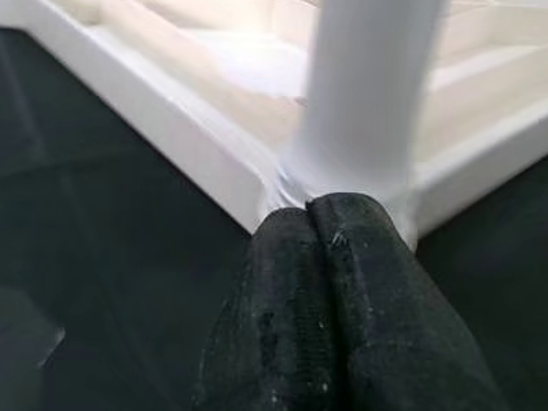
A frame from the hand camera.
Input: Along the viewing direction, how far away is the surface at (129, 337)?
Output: 0.178 meters
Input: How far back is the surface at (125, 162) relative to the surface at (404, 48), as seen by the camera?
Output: 0.103 meters
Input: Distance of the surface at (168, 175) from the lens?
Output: 0.248 meters
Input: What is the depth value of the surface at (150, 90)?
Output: 0.246 meters
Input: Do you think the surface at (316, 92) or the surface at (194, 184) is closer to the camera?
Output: the surface at (316, 92)
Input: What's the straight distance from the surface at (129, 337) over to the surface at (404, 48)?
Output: 0.120 meters
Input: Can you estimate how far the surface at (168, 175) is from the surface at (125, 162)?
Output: 0.022 meters
